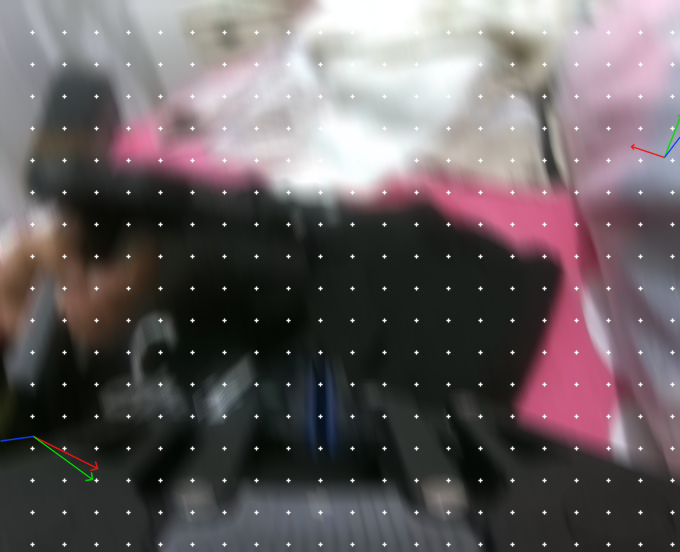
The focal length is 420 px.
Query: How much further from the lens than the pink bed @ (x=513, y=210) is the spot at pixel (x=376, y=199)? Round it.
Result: 5 centimetres
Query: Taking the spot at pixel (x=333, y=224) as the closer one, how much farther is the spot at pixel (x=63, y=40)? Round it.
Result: 66 centimetres
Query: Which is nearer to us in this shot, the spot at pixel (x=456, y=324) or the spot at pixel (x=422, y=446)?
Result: the spot at pixel (x=422, y=446)
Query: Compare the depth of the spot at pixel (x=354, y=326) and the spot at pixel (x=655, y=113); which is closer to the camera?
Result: the spot at pixel (x=655, y=113)
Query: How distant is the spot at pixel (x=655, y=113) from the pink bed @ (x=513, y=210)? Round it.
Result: 20 centimetres
